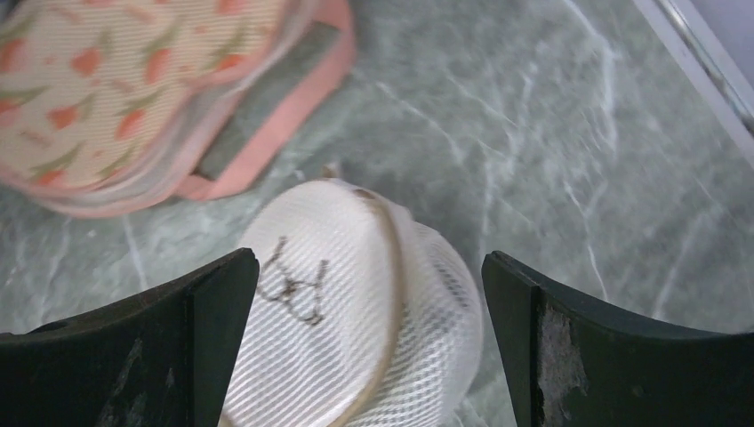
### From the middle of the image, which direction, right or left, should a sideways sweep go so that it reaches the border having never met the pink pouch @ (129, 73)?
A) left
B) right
B) right

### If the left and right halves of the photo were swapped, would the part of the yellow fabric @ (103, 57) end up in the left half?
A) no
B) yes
A) no

